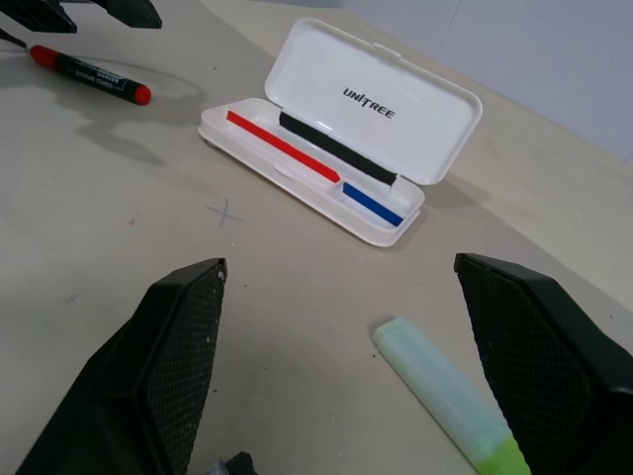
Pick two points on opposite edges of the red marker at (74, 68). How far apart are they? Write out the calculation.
Real size ≈ 12.4 cm
Edges: (28, 50), (151, 99)
Apparent size = √((151 - 28)² + (99 - 50)²) = 132 px
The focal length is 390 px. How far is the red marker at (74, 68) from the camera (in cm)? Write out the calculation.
Distance from the camera = focal length × real size / apparent size = 390 × 12.4 / 132 = 36.6 cm
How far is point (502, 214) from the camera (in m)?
0.380
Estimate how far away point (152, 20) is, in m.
0.295
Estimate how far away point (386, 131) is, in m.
0.374
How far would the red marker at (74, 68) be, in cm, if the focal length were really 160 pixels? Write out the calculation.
Distance from the camera = focal length × real size / apparent size = 160 × 12.4 / 132 = 15.0 cm
